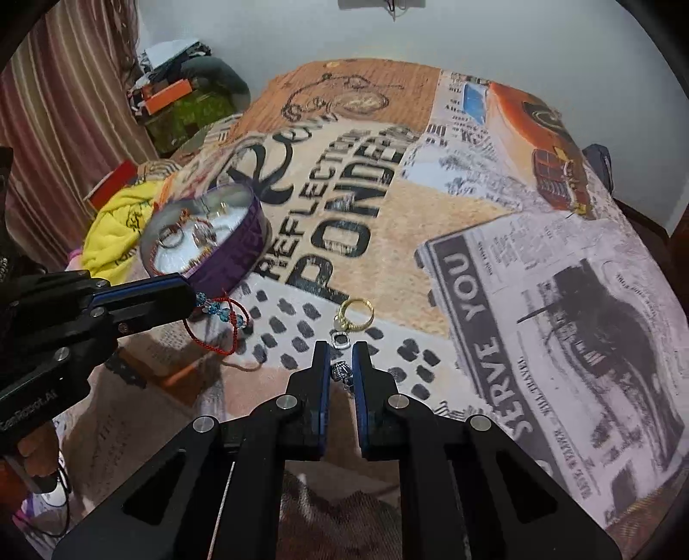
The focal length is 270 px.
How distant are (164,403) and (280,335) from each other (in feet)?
0.280

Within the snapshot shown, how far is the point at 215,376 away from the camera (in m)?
0.137

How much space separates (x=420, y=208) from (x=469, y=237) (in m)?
0.040

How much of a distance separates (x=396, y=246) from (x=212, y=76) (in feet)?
5.547

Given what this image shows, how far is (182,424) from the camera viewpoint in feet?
0.386

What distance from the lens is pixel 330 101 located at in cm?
47.5

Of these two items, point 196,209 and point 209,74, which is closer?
point 196,209

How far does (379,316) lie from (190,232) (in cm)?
14.9

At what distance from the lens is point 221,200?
189 millimetres

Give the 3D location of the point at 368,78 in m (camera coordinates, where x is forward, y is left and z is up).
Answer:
(0.498, -0.079, 0.501)

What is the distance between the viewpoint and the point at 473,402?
0.119m

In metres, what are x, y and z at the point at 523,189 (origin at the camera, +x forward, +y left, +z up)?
(0.216, -0.198, 0.101)

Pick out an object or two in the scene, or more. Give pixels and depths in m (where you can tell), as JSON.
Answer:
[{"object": "gold ring", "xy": [355, 317]}, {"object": "small silver ring", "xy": [342, 339]}, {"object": "small dark silver charm", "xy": [342, 371], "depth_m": 0.138}]

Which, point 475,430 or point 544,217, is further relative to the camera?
point 544,217

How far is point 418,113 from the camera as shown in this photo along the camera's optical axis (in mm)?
399

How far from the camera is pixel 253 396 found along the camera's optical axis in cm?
13.1

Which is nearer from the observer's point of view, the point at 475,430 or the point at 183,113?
the point at 475,430

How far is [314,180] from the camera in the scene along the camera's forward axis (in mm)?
210
